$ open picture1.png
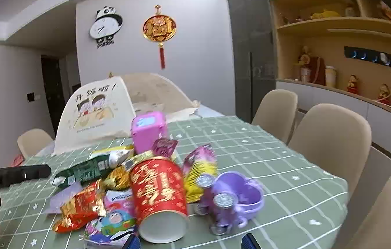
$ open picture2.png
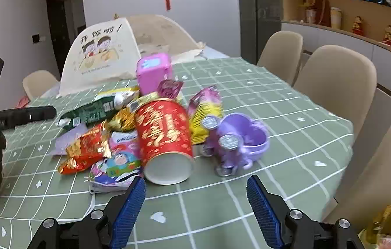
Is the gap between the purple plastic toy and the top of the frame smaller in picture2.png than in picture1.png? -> Yes
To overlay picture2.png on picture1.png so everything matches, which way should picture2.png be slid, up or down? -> Down
